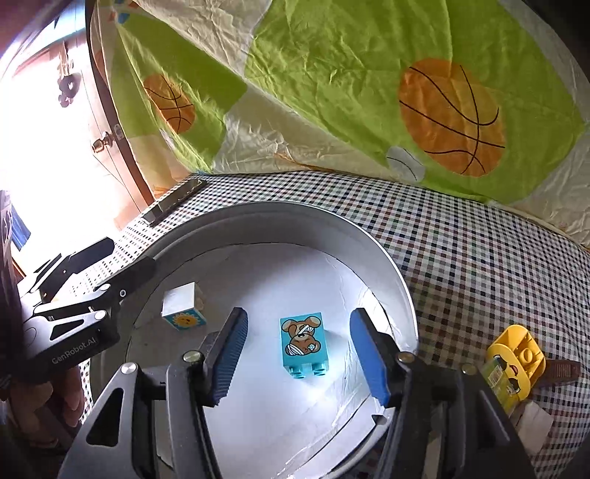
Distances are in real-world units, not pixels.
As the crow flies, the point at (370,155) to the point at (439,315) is 26 centimeters.
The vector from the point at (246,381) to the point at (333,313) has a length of 10 centimeters.
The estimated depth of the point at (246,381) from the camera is 16 centimeters.
